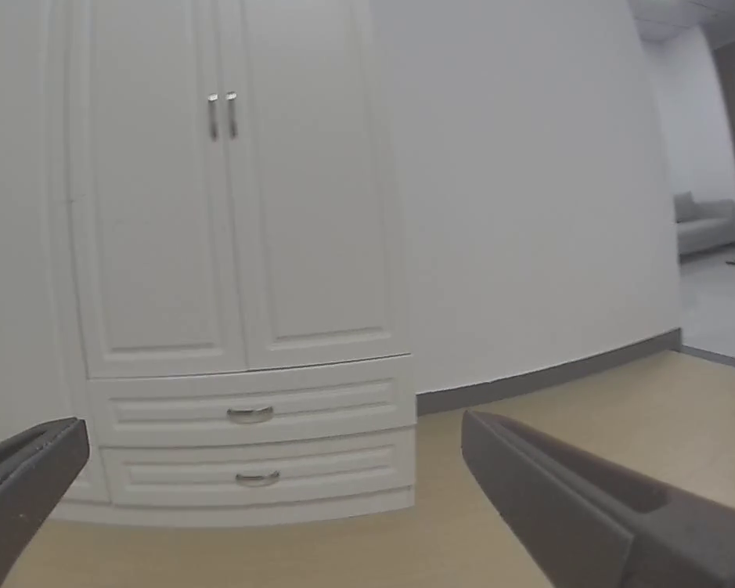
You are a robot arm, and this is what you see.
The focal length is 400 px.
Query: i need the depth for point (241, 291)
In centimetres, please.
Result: Its depth is about 90.2 centimetres.
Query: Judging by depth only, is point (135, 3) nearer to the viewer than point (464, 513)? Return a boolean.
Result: True
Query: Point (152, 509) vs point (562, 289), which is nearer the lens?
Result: Point (152, 509) is in front.
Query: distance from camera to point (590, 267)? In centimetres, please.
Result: Roughly 177.4 centimetres.
